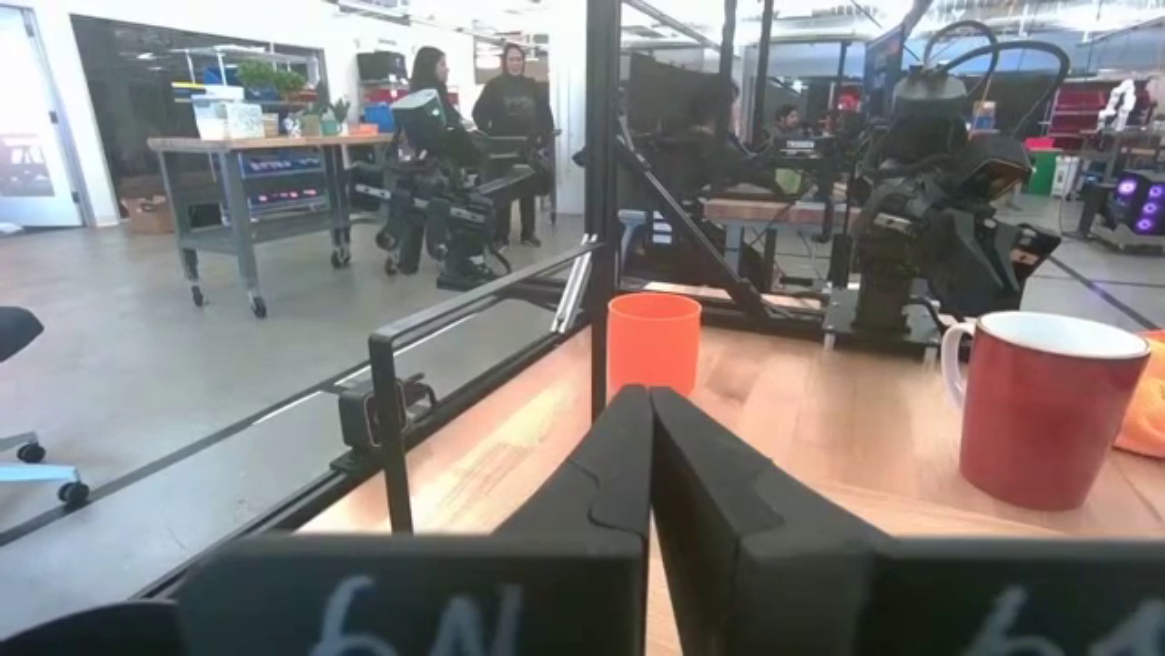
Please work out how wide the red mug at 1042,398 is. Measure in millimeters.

125 millimeters

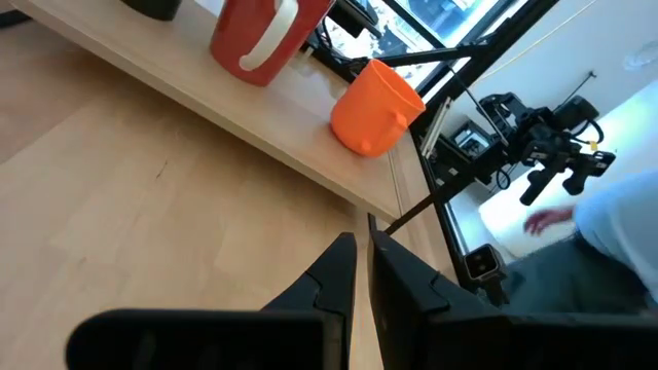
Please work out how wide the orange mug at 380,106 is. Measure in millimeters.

110 millimeters

